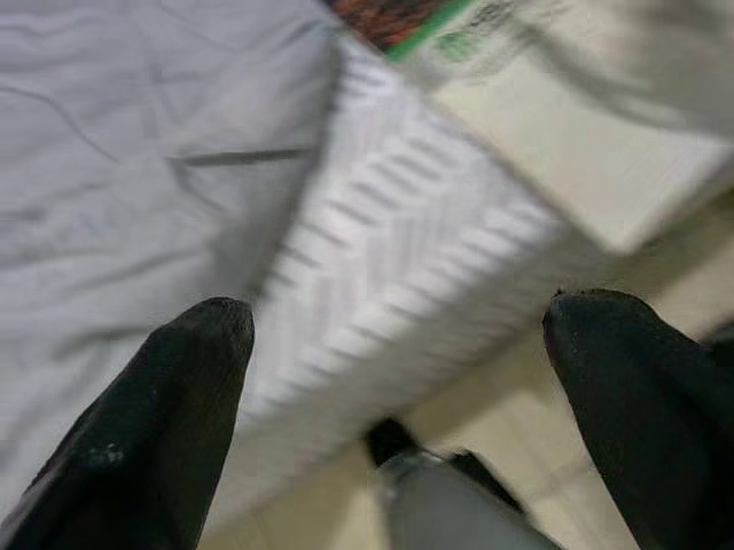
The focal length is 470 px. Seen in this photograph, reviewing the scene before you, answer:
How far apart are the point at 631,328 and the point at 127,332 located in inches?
8.09

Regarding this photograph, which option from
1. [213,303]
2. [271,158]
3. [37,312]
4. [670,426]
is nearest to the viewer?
[670,426]

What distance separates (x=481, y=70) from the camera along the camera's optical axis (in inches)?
10.62

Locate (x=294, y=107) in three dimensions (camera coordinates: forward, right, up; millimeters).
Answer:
(258, -44, 94)

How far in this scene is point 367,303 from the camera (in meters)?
0.257

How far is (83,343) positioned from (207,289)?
59mm

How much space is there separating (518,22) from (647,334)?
0.261 metres

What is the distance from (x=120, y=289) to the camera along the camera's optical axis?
0.675ft

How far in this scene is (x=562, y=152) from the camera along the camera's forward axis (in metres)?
0.257

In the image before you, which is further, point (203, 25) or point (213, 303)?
point (203, 25)

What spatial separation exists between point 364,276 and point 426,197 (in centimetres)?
5.6

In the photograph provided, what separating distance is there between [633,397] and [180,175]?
0.664 feet

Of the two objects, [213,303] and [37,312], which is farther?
[37,312]

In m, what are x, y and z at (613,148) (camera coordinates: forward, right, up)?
(0.255, 0.133, 0.070)

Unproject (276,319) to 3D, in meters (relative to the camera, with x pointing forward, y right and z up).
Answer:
(0.252, -0.052, -0.024)

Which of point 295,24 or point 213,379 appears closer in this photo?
point 213,379

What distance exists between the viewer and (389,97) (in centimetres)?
27.0

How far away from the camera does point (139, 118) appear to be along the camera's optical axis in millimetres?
228

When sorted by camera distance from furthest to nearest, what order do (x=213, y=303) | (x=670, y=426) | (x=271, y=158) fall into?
(x=271, y=158), (x=213, y=303), (x=670, y=426)

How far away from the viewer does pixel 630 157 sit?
253mm

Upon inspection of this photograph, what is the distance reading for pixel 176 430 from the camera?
64 mm

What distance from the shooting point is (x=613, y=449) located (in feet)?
0.257

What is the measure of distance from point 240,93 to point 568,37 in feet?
0.631
